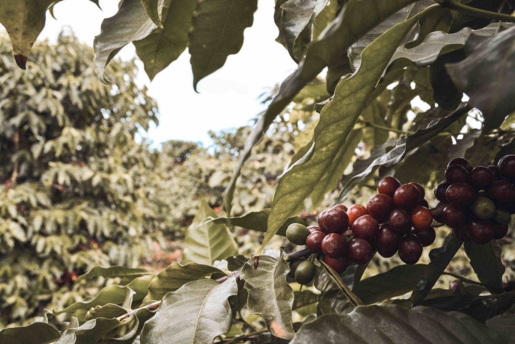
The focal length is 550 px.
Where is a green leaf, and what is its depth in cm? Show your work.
Location: (270, 294)
Edges: (261, 258), (284, 338)
Apparent size = √((284 − 261)² + (338 − 258)²) = 83 px
True size ≈ 4.1 cm
Distance = focal length × true size ÷ apparent size = 550 × 4.1 ÷ 83 = 27.2 cm
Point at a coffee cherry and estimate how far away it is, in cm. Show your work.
Location: (410, 249)
Edges: (409, 263), (410, 233)
Apparent size = √((410 − 409)² + (263 − 233)²) = 30 px
True size ≈ 1.5 cm
Distance = focal length × true size ÷ apparent size = 550 × 1.5 ÷ 30 = 27.5 cm
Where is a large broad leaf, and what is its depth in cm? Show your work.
Location: (334, 127)
Edges: (256, 255), (433, 7)
Apparent size = √((433 − 256)² + (255 − 7)²) = 305 px
True size ≈ 13.6 cm
Distance = focal length × true size ÷ apparent size = 550 × 13.6 ÷ 305 = 24.5 cm
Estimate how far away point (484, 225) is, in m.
0.272
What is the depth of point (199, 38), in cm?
34.3
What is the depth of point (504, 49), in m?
0.198
